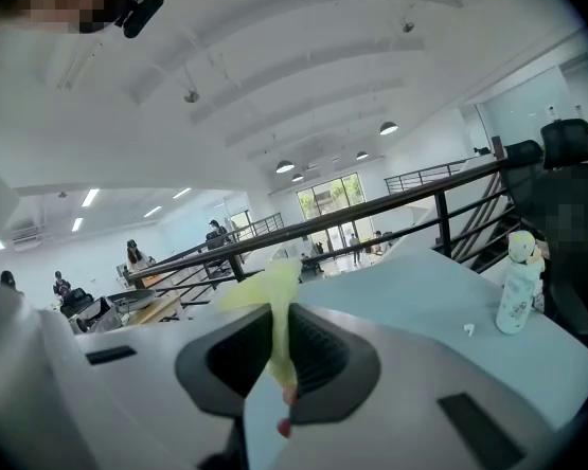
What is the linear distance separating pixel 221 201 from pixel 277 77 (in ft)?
14.166

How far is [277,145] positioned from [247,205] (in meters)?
2.554

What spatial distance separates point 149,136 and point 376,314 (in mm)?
3626

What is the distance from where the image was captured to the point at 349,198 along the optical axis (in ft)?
20.765

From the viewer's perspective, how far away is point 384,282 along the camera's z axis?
0.596 meters

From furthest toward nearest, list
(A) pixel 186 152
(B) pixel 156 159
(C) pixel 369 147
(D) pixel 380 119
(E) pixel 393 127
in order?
1. (C) pixel 369 147
2. (D) pixel 380 119
3. (E) pixel 393 127
4. (A) pixel 186 152
5. (B) pixel 156 159

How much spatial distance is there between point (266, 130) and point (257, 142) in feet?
2.198

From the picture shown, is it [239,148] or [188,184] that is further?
[239,148]

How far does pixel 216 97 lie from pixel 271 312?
415.0 cm

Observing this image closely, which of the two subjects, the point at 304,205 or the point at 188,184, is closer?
the point at 188,184

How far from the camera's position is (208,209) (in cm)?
539.3

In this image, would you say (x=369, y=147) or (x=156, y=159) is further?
(x=369, y=147)

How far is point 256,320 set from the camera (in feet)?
0.284

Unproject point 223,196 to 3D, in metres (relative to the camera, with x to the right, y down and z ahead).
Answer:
(-2.602, -1.404, 5.320)

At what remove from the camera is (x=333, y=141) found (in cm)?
554.1

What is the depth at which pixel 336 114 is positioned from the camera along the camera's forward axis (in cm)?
436.6

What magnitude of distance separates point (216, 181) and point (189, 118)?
1.735 meters

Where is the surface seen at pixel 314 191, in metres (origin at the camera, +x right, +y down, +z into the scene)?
(0.881, -1.886, 6.601)

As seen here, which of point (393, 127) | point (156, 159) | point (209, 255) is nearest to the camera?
point (209, 255)

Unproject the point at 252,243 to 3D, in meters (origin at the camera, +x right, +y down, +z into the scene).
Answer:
(-0.276, 0.062, 1.033)

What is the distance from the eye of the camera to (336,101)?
366.9 centimetres

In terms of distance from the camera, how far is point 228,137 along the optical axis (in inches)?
159.54

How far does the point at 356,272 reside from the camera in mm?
752
